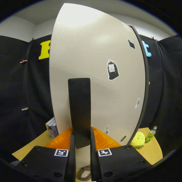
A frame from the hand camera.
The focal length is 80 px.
farther target (the tall black handle at (79,101), the spot at pixel (14,94)): The spot at pixel (14,94).
the spot at pixel (65,44)-the spot at pixel (147,84) closer to camera: The spot at pixel (65,44).
the spot at pixel (59,40) depth: 11 centimeters.
viewer distance to the spot at pixel (70,49): 12 centimeters.
lens-to-spot at pixel (30,112) distance: 74 centimeters.
